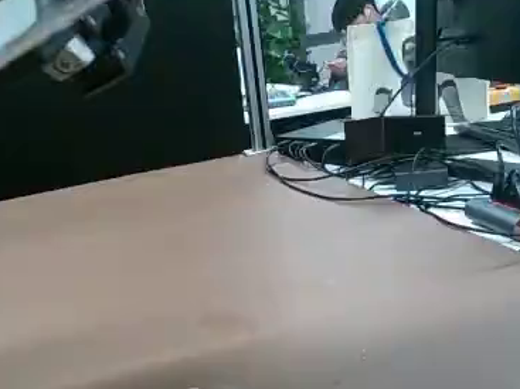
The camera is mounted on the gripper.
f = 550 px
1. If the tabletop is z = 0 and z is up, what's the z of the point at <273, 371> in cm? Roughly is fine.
Relative to the tabletop, the height of the point at <273, 371> is 0 cm.
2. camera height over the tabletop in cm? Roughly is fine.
The camera is 26 cm above the tabletop.
